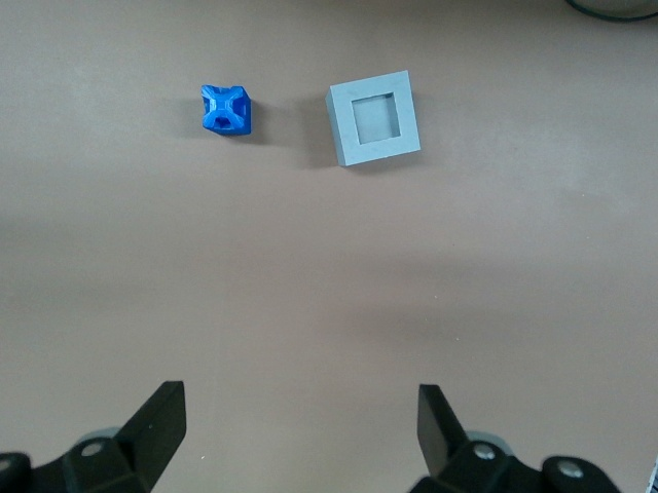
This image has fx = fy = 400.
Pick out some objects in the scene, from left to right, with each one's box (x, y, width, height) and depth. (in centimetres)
blue plastic cube: [202, 85, 50, 51]; 42.6 cm
light blue square block: [326, 71, 95, 95]; 46.5 cm

